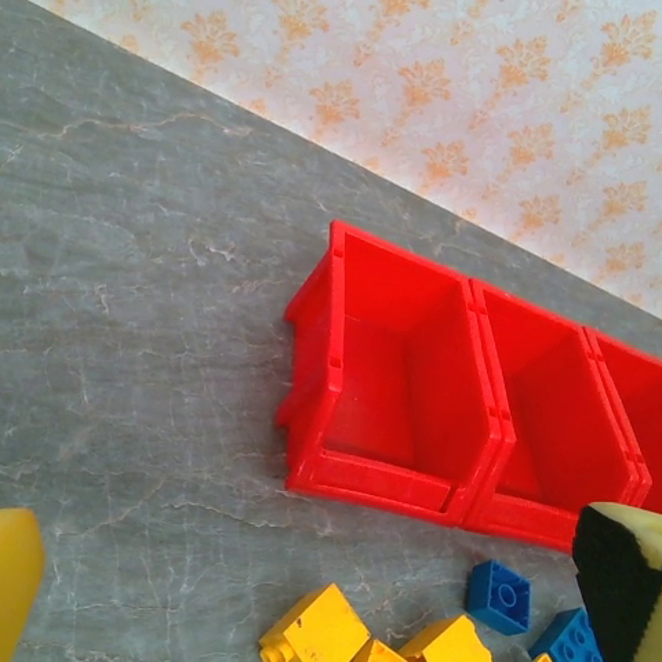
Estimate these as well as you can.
Based on the wrist camera, what up or down move of the end effector aligns it with the blue brick located at <498, 596>? (Unit: cm) 22.2 cm down
How far is the orange brick located at <316, 629> from where the fingertips are? (Unit: cm) 20.4 cm
What is the Euclidean distance from the gripper fingertips to the bins located at <382, 379>? (Unit: cm) 33.4 cm
